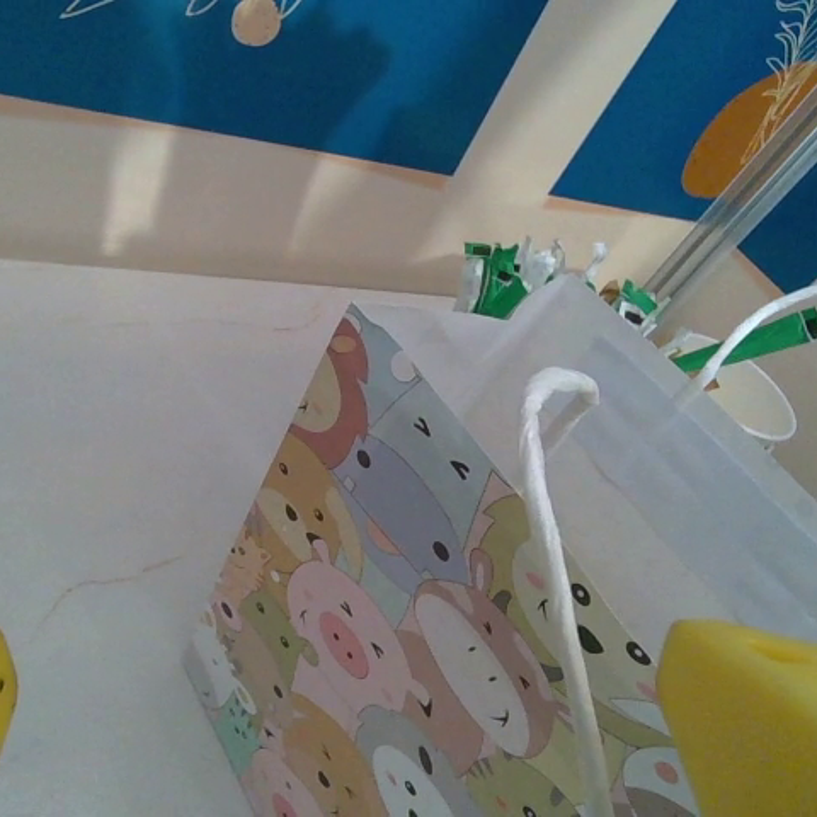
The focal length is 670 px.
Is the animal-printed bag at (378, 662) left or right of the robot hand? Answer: That's right.
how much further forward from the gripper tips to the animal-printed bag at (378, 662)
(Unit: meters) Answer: 0.102 m along the approach axis.
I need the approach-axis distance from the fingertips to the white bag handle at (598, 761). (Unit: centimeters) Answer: About 3.6 cm.
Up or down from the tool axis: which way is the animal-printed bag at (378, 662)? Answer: Move down.
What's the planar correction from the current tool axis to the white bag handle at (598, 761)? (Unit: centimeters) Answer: It's 6.3 cm right and 7.2 cm down.
